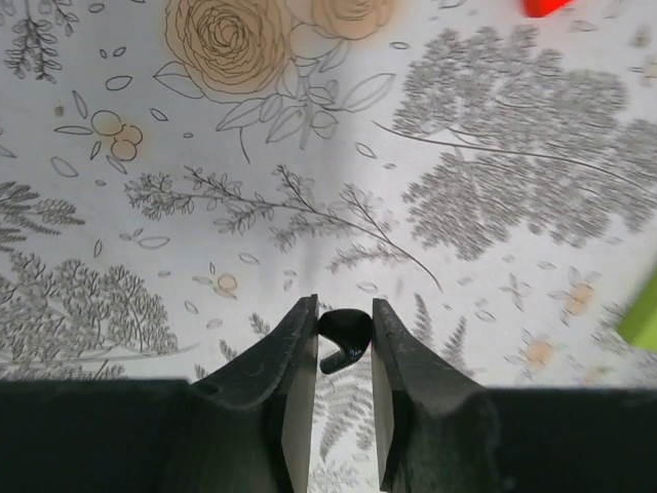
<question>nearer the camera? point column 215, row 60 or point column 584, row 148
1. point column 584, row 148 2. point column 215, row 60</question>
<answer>2. point column 215, row 60</answer>
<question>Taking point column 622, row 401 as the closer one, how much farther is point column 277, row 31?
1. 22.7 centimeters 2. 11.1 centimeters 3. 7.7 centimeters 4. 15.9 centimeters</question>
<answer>2. 11.1 centimeters</answer>
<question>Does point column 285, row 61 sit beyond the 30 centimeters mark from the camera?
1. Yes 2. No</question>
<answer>2. No</answer>
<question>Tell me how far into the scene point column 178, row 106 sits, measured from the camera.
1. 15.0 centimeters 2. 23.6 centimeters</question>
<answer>1. 15.0 centimeters</answer>
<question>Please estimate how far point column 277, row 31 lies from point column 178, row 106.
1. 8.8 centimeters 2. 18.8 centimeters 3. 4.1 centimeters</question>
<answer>3. 4.1 centimeters</answer>
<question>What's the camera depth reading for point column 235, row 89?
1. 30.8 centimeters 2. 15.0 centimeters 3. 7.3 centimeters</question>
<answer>2. 15.0 centimeters</answer>
